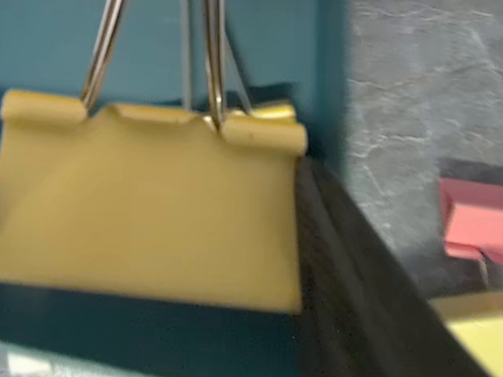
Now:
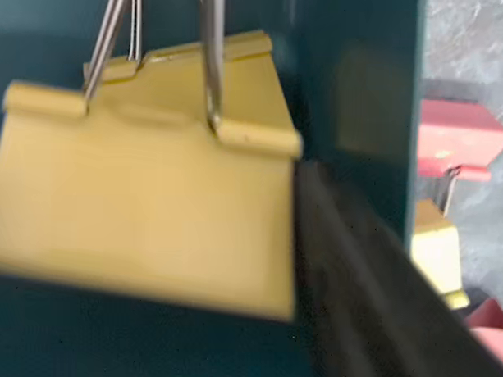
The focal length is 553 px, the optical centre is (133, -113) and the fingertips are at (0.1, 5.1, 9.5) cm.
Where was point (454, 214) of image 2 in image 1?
out of view
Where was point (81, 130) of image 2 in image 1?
[82, 133]
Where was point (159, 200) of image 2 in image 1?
[160, 192]
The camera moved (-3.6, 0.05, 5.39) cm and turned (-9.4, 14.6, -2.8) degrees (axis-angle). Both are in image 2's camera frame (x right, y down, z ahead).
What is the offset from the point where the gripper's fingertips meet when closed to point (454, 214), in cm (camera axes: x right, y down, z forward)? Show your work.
In image 1: out of view, so can't triangulate
Depth ≈ 23.1 cm
Right of the camera ≈ 13.4 cm
Down from the camera ≈ 12.8 cm
From the fingertips = (right, down, depth) - fingertips = (13.4, 12.8, 23.1) - (0.1, 5.1, 9.5) = (13.3, 7.7, 13.6) cm
Would the fingertips close on that exact spot? no
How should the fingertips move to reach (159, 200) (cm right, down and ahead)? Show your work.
In image 1: (160, 192)
Lens distortion: small
Without the rotation = (160, 192) rotated by (9.4, -14.6, 2.8) degrees = (8, 85)
Disparity in x = 8 - 159 = -151 px
Pixels from centre = 8 - 133 = -125 px
Depth = (focal length × move right - pixels from centre × move ahead) / disparity = (553 × (-3.6) - (-125) × 5.39) / (-151) = (-1990.8 - (-673.75)) / (-151) = -1317.05 / (-151) = 8.7 cm
Right of the camera ≈ 0.4 cm
Down from the camera ≈ 4.6 cm
From the fingertips = (right, down, depth) - fingertips = (0.4, 4.6, 8.7) - (0.1, 5.1, 9.5) = (0.3, -0.5, -0.8) cm
Would the fingertips close on that exact spot? yes
